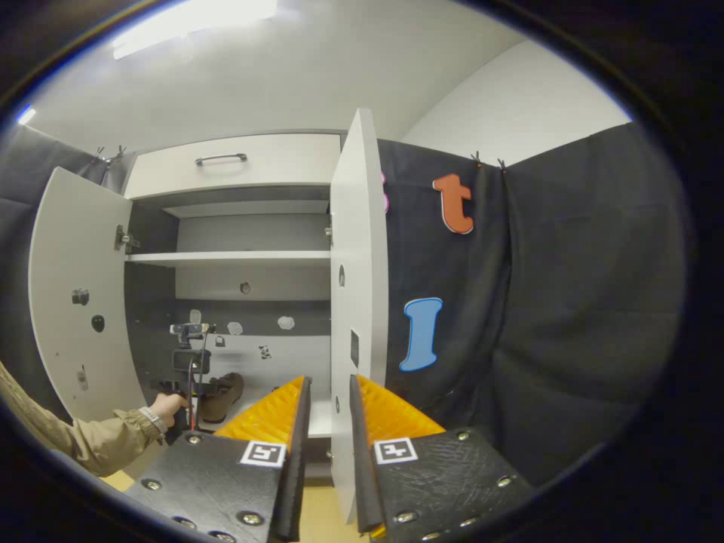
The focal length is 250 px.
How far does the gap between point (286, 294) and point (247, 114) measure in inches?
74.75

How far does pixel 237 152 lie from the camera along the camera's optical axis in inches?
15.85

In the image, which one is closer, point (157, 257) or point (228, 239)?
point (157, 257)

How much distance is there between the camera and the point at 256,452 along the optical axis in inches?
2.19

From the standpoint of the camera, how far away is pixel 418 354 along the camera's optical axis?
83.2 centimetres

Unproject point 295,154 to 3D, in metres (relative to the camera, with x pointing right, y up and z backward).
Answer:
(-0.129, 0.278, -0.433)

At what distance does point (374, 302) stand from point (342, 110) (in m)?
2.192

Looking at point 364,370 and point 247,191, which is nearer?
point 364,370

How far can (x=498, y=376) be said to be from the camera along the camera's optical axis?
0.887 meters

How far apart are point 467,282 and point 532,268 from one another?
32.1 centimetres

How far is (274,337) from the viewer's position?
67.3 centimetres

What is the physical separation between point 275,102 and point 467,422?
273.9 centimetres

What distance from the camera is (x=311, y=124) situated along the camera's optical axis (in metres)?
1.812

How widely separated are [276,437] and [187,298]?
74.0cm

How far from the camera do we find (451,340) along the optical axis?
0.872 metres

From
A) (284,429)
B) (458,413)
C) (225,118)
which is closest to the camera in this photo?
(284,429)

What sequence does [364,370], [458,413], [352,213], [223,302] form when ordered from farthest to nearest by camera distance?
1. [458,413]
2. [223,302]
3. [352,213]
4. [364,370]

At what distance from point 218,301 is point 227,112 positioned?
1.871m

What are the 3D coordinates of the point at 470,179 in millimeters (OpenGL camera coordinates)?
(503, 464, -940)

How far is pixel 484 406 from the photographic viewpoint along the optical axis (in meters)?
0.913

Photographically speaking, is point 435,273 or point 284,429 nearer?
point 284,429

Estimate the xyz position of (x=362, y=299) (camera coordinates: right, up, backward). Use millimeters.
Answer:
(1, -30, -223)

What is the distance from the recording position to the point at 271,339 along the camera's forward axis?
2.199 feet
